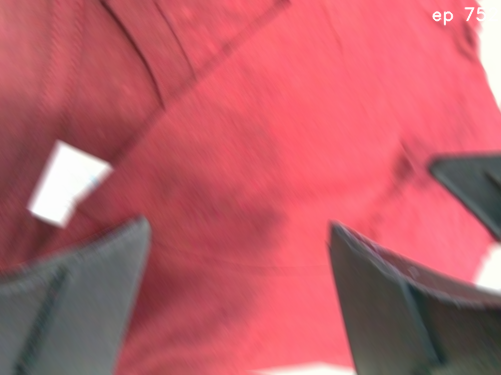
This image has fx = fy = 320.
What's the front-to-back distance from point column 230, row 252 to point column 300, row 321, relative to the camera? 6.1 cm.
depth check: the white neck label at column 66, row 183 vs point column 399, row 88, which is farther Point column 399, row 88.
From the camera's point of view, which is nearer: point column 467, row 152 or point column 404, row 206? Point column 404, row 206.
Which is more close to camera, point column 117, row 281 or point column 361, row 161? Point column 117, row 281.
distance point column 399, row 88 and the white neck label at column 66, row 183 24.0 cm.
